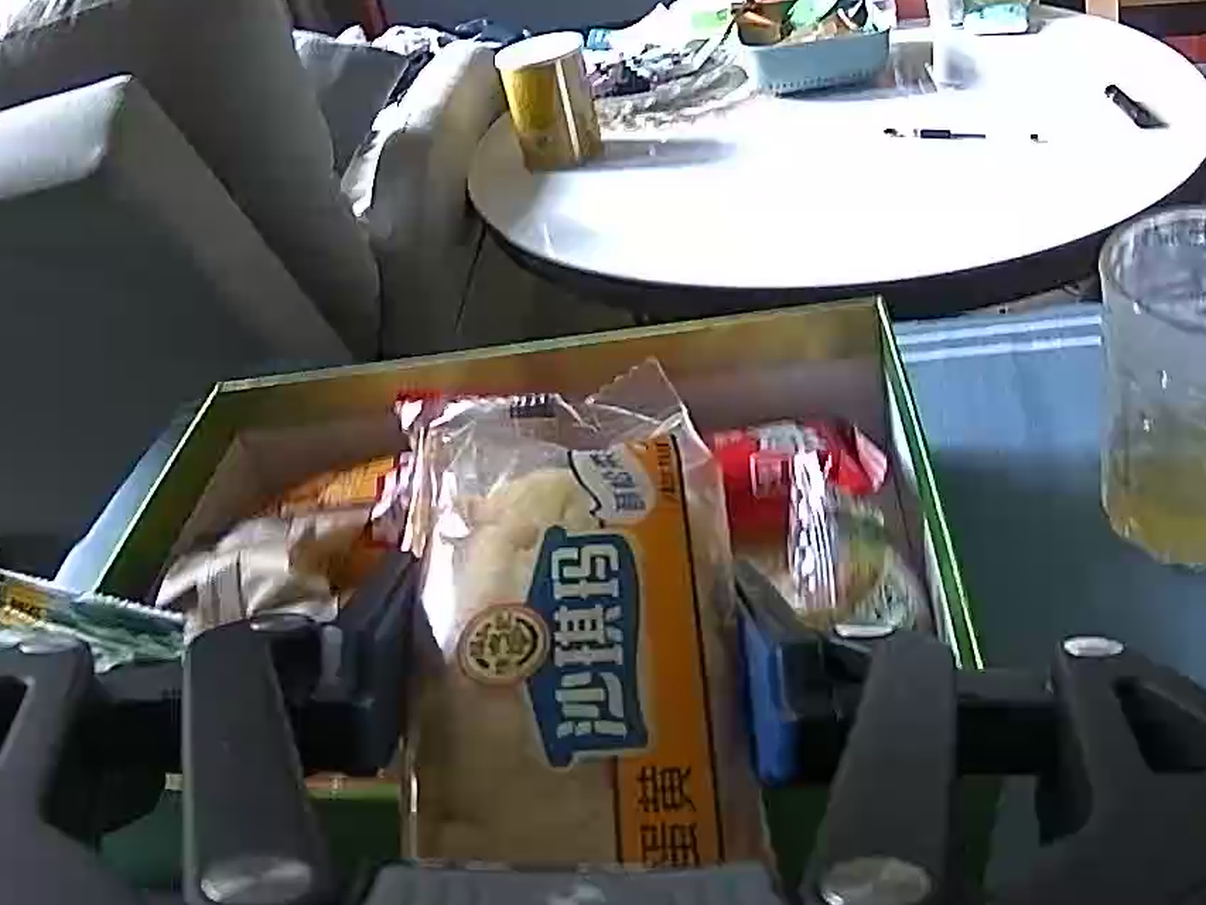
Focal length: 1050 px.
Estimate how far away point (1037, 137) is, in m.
0.84
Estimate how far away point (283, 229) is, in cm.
70.7
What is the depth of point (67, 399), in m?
0.70
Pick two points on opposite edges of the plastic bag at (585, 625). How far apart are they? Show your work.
Actual size ≈ 3.7 cm
Edge pixels: (425, 644), (733, 608)
Size in the image = √((733 - 425)² + (644 - 608)²) = 310 px
